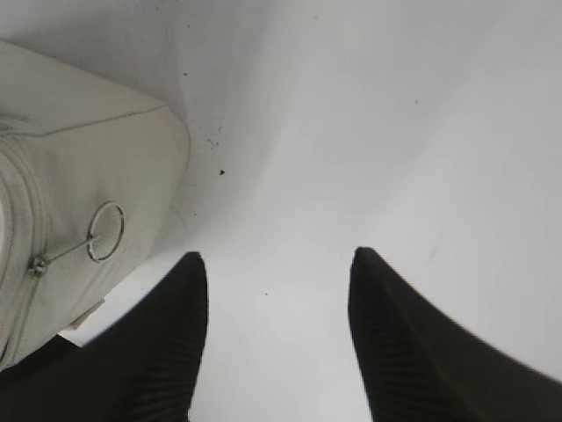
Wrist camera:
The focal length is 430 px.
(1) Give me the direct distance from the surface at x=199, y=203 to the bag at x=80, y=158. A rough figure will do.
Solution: 10 centimetres.
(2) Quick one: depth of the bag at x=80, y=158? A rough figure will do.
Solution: 20 centimetres.
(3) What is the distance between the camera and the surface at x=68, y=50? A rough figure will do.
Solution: 28 centimetres.
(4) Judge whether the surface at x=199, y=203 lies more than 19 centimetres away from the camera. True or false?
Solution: True.
